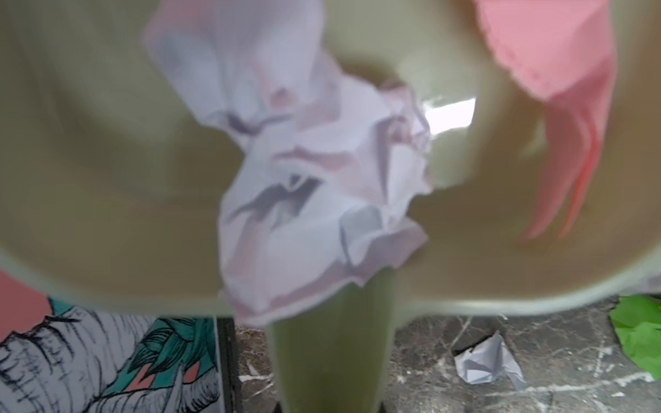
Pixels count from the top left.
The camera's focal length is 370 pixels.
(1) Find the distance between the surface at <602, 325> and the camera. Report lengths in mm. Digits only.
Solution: 323
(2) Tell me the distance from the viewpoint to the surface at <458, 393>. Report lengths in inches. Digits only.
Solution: 14.1
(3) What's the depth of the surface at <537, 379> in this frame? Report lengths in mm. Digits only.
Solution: 338
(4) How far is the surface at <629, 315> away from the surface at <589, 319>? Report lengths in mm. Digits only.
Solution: 28
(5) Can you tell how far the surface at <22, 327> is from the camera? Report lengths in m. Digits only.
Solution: 0.279
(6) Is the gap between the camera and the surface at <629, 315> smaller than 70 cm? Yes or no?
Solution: Yes
